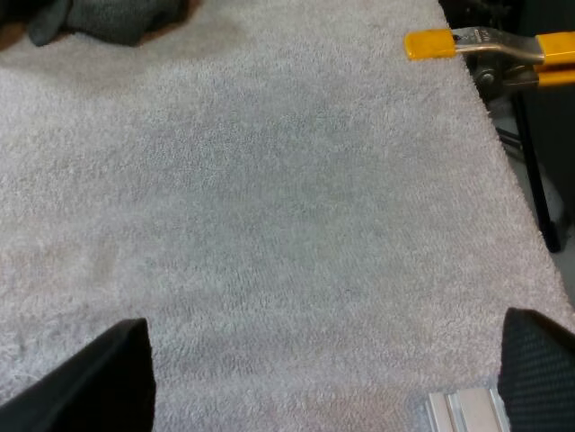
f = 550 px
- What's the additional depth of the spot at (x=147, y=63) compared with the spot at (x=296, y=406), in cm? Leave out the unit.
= 17.1
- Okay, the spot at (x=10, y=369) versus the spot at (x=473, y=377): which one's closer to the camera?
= spot at (x=473, y=377)
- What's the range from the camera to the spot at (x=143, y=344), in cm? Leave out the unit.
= 10.0
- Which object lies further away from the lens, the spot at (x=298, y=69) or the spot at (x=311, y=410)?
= spot at (x=298, y=69)
